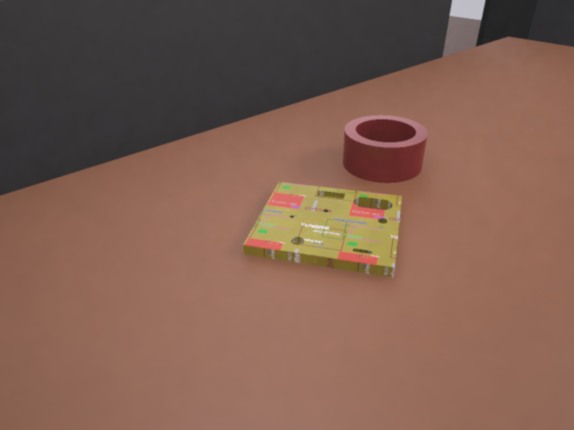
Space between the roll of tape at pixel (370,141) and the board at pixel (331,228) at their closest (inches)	2
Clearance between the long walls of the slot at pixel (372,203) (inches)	1
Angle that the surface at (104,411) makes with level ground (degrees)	0
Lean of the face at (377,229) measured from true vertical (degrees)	90
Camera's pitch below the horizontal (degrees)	34
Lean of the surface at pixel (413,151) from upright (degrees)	0
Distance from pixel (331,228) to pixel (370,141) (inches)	6
